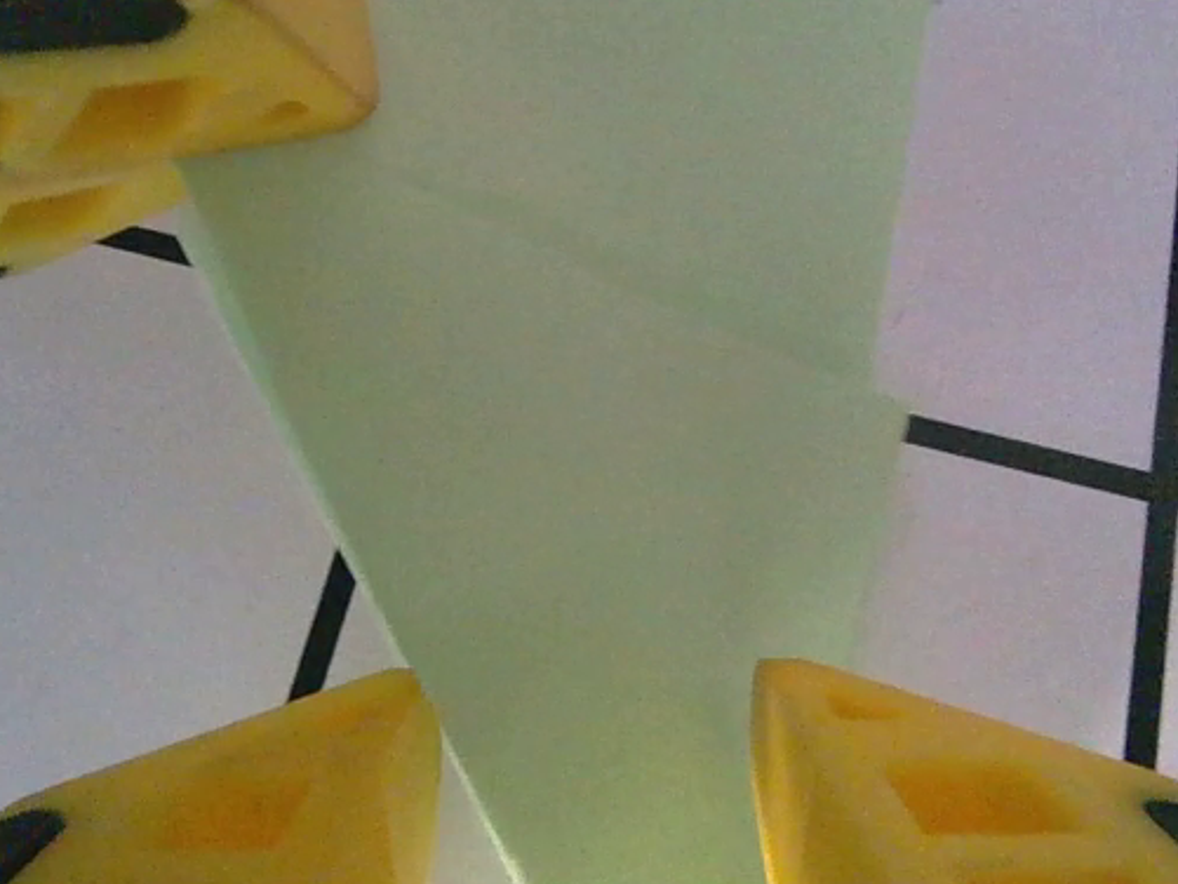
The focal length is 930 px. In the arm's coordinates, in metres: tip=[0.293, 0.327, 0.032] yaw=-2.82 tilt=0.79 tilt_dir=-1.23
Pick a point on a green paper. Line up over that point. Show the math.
Green paper: at (553, 311)
Going straight down, the gripper lands at: (595, 713)
Error right in the image ≈ -0.004 m
Error up in the image ≈ 0.051 m
Image right, in the arm's axes = (cos(yaw), sin(yaw)) = (cos(-2.82), sin(-2.82)) = (-0.949, -0.316)
Image up, in the arm's axes = (-sin(yaw), cos(yaw)) = (0.316, -0.949)
Move = error right * image right + error up * image up = -0.004 * (-0.949, -0.316) + 0.051 * (0.316, -0.949) = (0.020, -0.047) m
Goal = tip + move = (0.293, 0.327) + (0.020, -0.047) = (0.313, 0.280) m
Length of the move = sqrt(0.020^2 + (-0.047)^2) = 0.051 m
Lined up before moving (within 0.02 m)? 0.051 >= 0.02, so no
